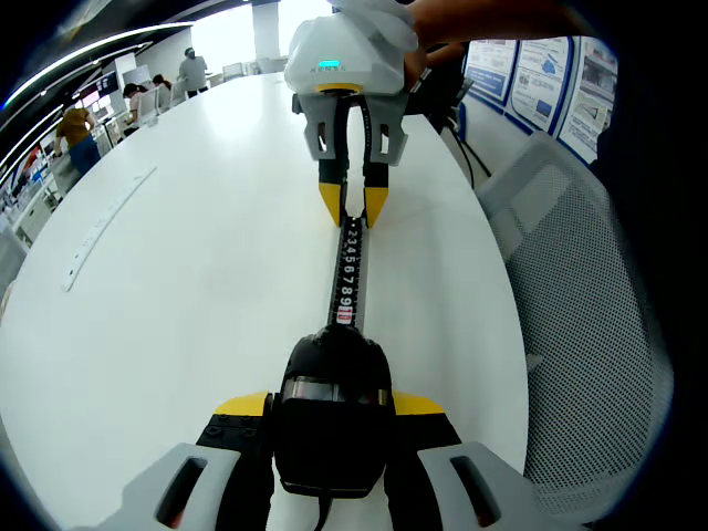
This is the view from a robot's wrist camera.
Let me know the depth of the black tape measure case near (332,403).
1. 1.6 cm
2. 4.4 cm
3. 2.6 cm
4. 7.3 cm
4
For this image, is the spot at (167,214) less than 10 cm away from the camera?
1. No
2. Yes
1
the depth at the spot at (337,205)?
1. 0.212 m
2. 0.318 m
1
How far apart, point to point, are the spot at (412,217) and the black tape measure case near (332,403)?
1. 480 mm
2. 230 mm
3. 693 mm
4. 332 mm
2
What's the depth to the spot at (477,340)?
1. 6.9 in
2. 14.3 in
1
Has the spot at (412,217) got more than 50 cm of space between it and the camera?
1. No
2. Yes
1
